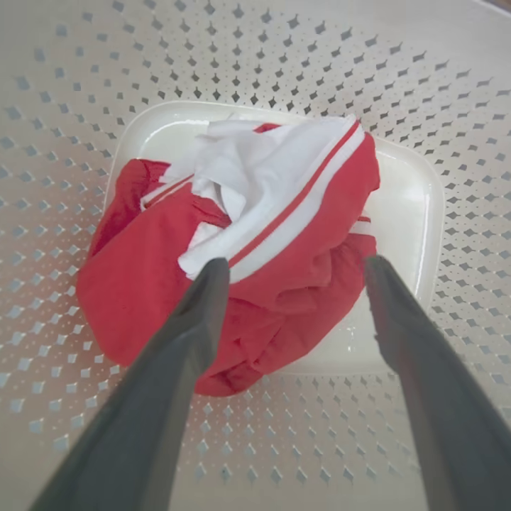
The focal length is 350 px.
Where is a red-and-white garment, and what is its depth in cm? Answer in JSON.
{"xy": [255, 203], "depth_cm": 18.5}
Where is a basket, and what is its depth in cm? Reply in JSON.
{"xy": [502, 91], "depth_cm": 17.8}
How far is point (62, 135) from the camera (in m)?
0.177
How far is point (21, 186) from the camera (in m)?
0.163
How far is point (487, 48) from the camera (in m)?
0.155
